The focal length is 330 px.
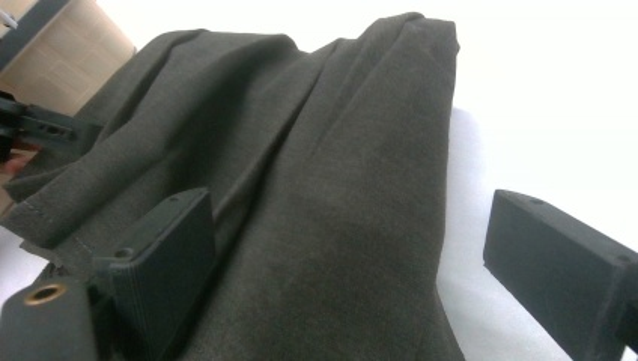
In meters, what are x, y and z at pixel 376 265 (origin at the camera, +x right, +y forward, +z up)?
(0.018, 0.099, -0.026)

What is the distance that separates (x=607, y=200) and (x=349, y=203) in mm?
126

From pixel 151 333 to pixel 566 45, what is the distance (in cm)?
23.9

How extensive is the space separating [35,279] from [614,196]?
1.216 feet

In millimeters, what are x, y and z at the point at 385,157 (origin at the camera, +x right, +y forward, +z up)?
(23, 110, 8)

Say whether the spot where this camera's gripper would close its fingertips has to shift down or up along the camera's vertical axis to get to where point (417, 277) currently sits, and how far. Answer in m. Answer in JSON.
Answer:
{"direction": "down", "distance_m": 0.022}

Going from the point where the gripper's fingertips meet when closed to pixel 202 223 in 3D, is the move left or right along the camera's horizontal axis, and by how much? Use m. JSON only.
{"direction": "left", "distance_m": 0.040}

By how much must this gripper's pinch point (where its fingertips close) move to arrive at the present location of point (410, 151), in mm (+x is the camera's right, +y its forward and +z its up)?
(23, 0, 19)

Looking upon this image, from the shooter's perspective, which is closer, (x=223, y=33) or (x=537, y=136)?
(x=537, y=136)

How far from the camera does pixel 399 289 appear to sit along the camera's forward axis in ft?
0.326

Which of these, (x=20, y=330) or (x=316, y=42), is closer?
(x=20, y=330)

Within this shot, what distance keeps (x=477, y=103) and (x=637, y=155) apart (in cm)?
7.5

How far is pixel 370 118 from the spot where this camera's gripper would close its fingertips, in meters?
0.033

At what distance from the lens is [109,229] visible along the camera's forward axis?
0.142 meters

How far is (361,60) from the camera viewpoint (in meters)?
0.139

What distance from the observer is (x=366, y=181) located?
0.107 meters

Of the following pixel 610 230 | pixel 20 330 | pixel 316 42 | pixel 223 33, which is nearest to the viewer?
pixel 20 330

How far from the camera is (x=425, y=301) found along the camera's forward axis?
0.103m

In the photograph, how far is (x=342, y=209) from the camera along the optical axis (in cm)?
10.4

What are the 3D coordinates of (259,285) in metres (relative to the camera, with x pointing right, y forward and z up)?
(-0.018, 0.103, -0.033)

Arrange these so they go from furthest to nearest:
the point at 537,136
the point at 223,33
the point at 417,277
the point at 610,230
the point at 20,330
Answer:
the point at 223,33, the point at 537,136, the point at 610,230, the point at 417,277, the point at 20,330

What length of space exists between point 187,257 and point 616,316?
9.0 centimetres

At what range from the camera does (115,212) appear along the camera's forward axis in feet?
0.474

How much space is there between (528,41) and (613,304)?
0.187m

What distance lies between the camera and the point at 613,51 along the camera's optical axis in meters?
0.174

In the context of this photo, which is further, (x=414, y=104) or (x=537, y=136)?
(x=537, y=136)

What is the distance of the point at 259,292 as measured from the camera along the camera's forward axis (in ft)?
0.333
